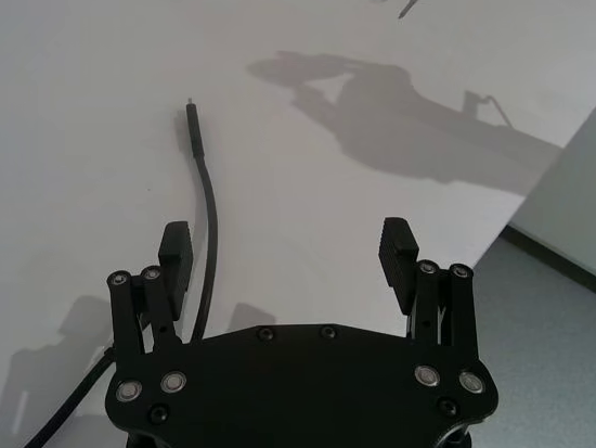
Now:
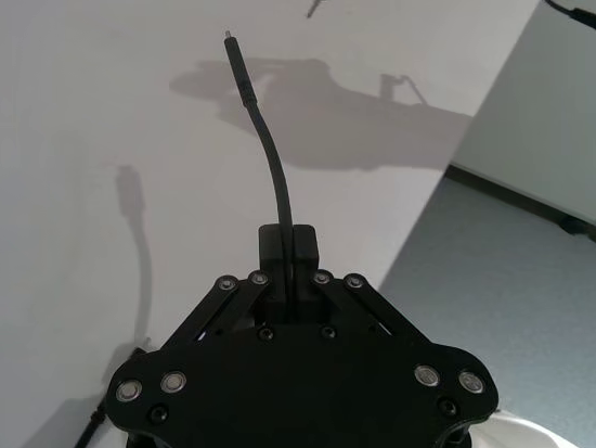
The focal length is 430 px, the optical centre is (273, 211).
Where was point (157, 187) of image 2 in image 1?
[219, 162]
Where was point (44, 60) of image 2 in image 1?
[126, 26]
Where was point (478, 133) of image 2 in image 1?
[534, 191]
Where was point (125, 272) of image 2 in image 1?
hidden
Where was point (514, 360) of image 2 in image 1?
[546, 441]
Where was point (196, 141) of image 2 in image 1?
[266, 124]
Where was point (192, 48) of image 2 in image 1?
[272, 37]
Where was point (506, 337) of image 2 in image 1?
[540, 414]
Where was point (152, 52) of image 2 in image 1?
[232, 35]
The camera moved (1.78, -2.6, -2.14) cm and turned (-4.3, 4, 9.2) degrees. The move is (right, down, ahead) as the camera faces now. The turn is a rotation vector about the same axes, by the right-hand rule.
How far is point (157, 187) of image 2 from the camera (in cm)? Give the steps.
Match in image 1: (219, 162)
Lens distortion: small
Corrected for the turn = (219, 162) rotated by (4.3, -4, -9.2) degrees = (178, 140)
Parallax in y = 140 - 187 = -47 px
Pixels from centre = 140 - 211 = -71 px
Depth = (focal length * move down - pixels from centre * move ahead) / parallax = (430 * (-2.6) - (-71) * (-2.14)) / (-47) = (-1118 - 151.94) / (-47) = -1269.94 / (-47) = 27.0 cm
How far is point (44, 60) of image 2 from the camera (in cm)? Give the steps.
Match in image 1: (126, 26)
Lens distortion: small
Corrected for the turn = (126, 26) rotated by (4.3, -4, -9.2) degrees = (53, 11)
Parallax in y = 11 - 60 = -49 px
Pixels from centre = 11 - 211 = -200 px
Depth = (focal length * move down - pixels from centre * move ahead) / parallax = (430 * (-2.6) - (-200) * (-2.14)) / (-49) = (-1118 - 428) / (-49) = -1546 / (-49) = 31.6 cm
